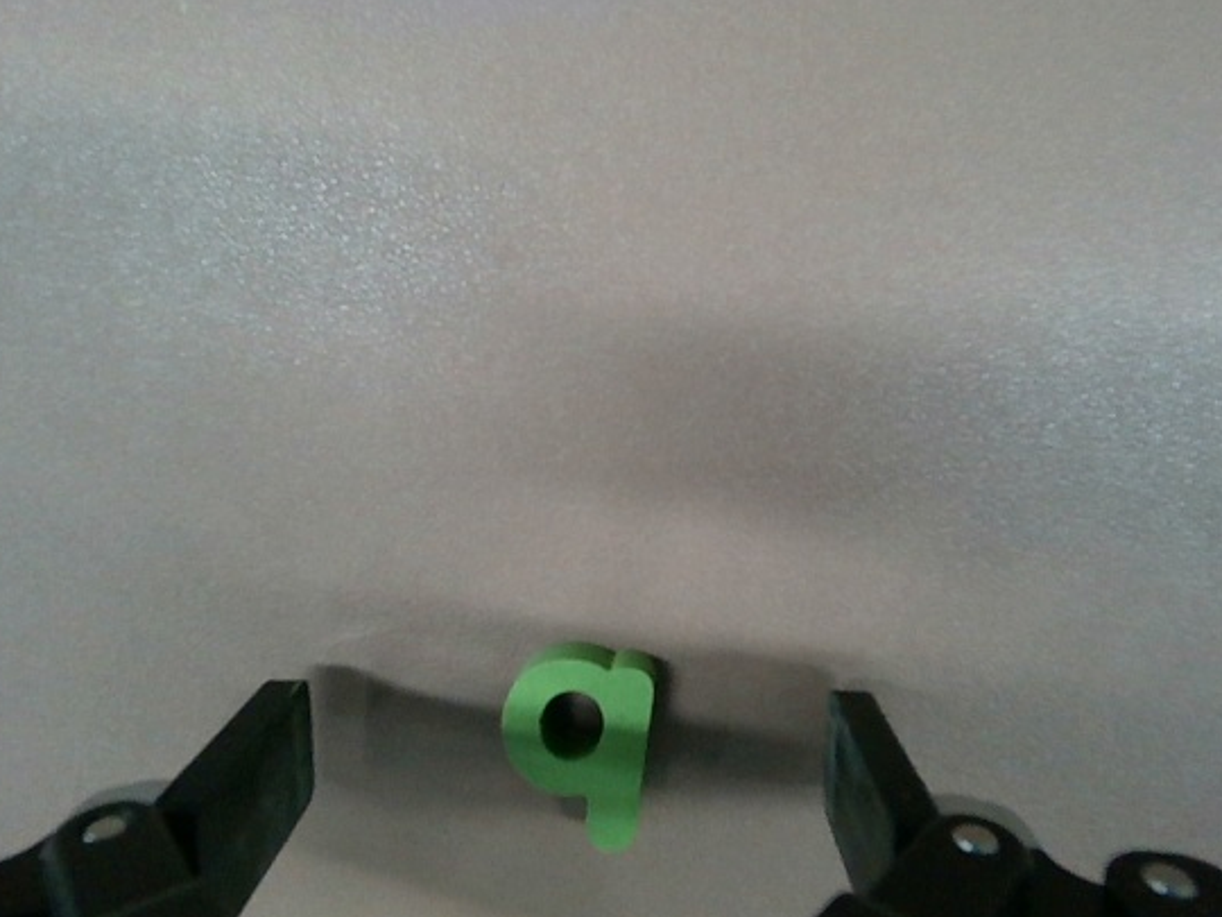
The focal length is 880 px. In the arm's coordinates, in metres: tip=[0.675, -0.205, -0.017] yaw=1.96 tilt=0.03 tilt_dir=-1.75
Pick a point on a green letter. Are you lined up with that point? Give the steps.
Green letter: at (584, 718)
Where the gripper would land: (569, 731)
Gap right in the image ≈ 0.004 m
Gap up in the image ≈ 0.008 m
Image right, in the arm's axes = (cos(yaw), sin(yaw)) = (cos(1.96), sin(1.96)) = (-0.379, 0.925)
Image up, in the arm's axes = (-sin(yaw), cos(yaw)) = (-0.925, -0.379)
Move = gap right * image right + gap up * image up = 0.004 * (-0.379, 0.925) + 0.008 * (-0.925, -0.379) = (-0.009, 0.001) m
New position = tip + move = (0.675, -0.205) + (-0.009, 0.001) = (0.666, -0.204) m
Distance to move = sqrt((-0.009)^2 + 0.001^2) = 0.009 m
Lined up (within 0.02 m)? 0.009 < 0.02, so yes
